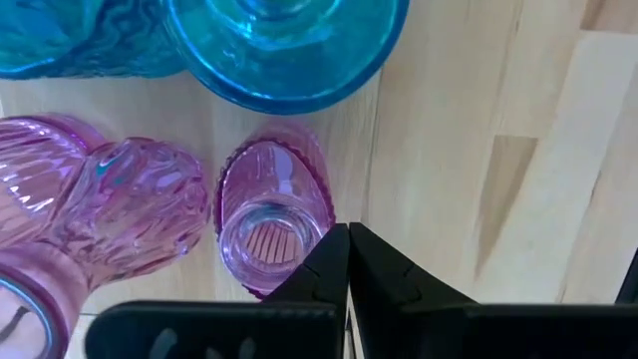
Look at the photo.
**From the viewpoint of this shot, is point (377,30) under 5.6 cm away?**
No.

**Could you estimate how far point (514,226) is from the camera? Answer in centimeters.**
24.2

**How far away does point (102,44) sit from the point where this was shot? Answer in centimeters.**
9.1

